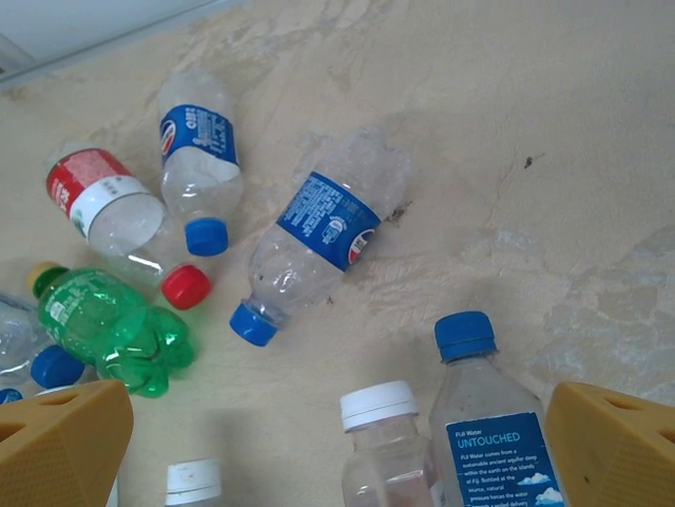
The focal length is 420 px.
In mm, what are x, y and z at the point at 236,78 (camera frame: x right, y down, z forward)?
(-95, -166, 398)

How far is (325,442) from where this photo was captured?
0.852ft

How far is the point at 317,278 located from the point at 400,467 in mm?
113

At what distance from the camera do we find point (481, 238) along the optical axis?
0.270m

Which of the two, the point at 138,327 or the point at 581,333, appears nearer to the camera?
the point at 581,333

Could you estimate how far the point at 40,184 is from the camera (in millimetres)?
447

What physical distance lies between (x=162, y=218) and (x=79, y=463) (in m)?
0.265

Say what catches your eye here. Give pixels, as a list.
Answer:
- clear blue-capped bottle [497, 433]

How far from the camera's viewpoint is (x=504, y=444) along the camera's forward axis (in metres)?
0.179

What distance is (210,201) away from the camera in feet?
1.018

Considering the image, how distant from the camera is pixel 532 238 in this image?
259 mm

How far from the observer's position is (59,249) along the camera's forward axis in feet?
1.319

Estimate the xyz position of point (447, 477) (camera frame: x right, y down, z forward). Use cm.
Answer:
(5.1, 10.2, 18.6)

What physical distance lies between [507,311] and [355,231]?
10.3cm

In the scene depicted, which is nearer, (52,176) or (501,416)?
(501,416)

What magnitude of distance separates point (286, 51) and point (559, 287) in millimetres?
310

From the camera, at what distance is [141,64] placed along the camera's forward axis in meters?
0.459

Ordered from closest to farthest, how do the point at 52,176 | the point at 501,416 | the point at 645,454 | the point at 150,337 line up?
the point at 645,454, the point at 501,416, the point at 150,337, the point at 52,176
